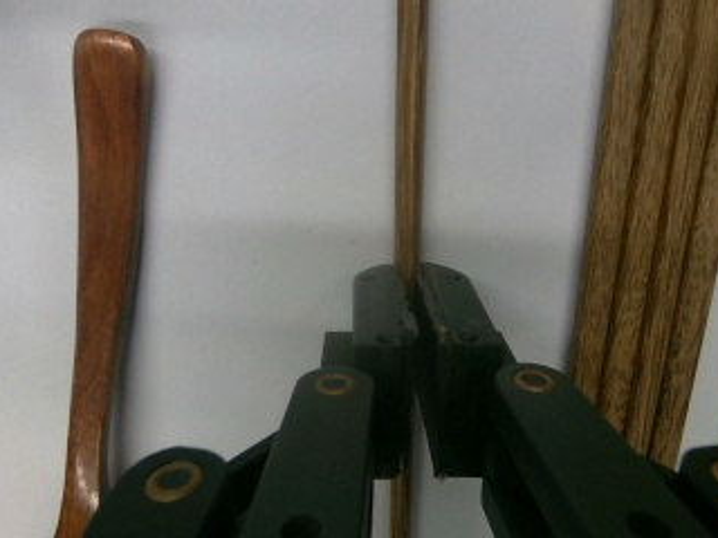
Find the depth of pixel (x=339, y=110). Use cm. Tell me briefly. Around 10.6 centimeters.
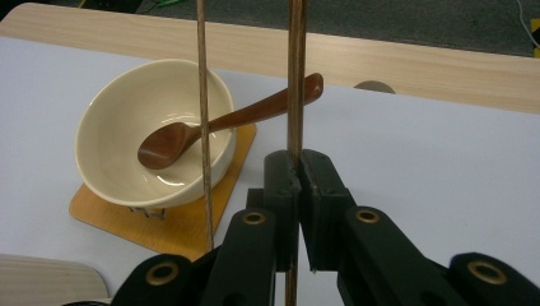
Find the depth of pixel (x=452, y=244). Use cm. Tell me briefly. Around 20.9 centimeters.
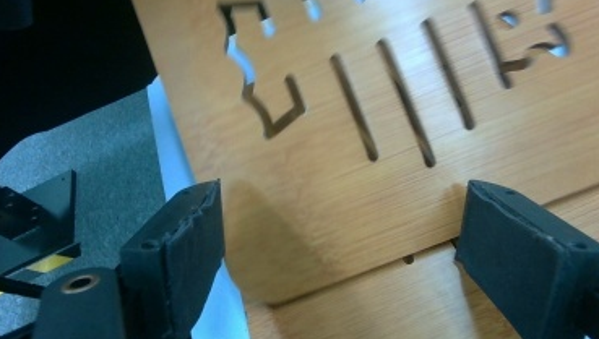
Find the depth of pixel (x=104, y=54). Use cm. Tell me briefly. Around 100.4 centimeters.
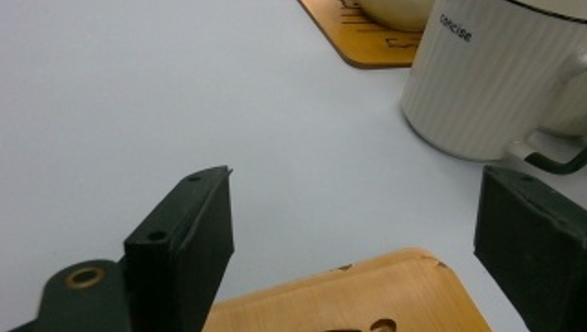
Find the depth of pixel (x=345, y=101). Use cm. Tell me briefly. Around 26.7 centimeters.
